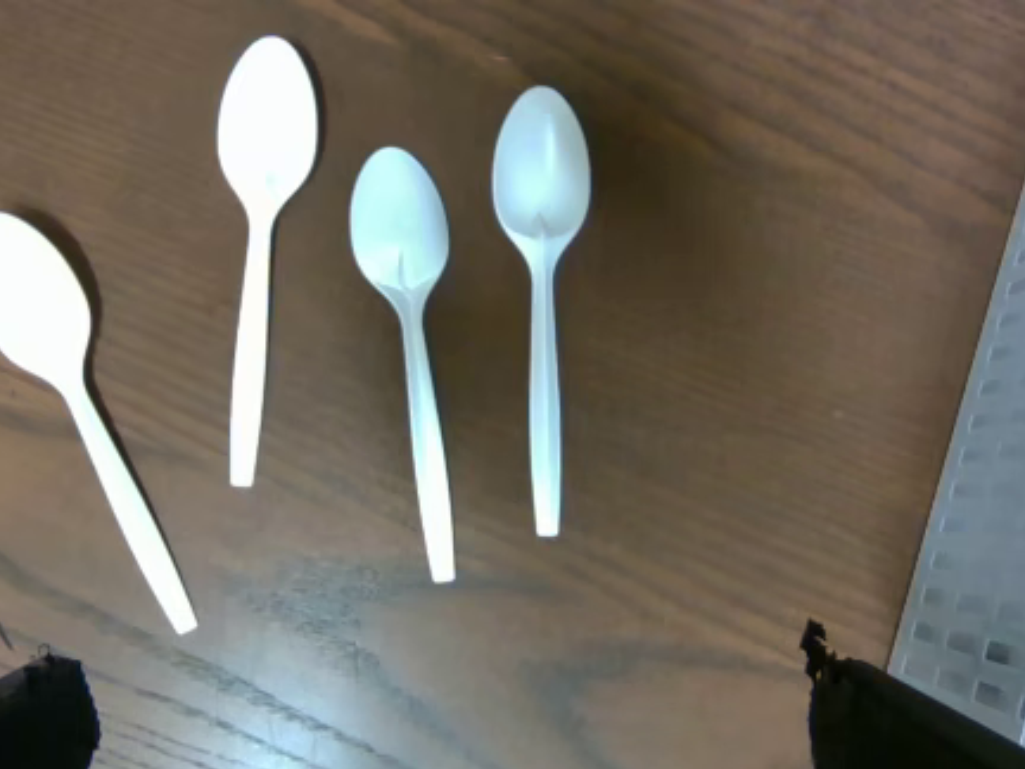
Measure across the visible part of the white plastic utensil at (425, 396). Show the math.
Real size ≈ 16.4 cm
Endpoints: (384, 148), (455, 569)
Size in the image = √((455 − 384)² + (569 − 148)²) = 427 px
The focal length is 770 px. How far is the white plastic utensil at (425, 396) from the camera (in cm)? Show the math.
Depth = focal length × real size ÷ size in the image = 770 × 16.4 ÷ 427 = 29.6 cm
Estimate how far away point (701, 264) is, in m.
0.301
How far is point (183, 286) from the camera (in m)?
0.294
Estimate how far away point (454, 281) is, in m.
0.297
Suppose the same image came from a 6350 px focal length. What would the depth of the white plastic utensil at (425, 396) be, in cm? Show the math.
Depth = focal length × real size ÷ size in the image = 6350 × 16.4 ÷ 427 = 243.9 cm
